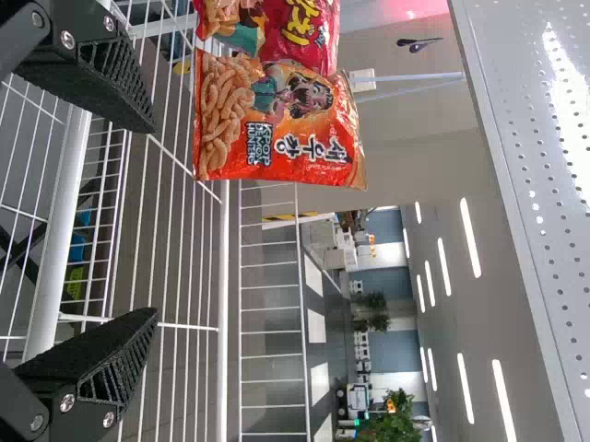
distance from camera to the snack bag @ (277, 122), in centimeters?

Maybe 43.9 centimeters.

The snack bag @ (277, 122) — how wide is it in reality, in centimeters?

Probably around 14.4 centimeters.

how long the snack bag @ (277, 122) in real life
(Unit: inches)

8.0 inches end to end.

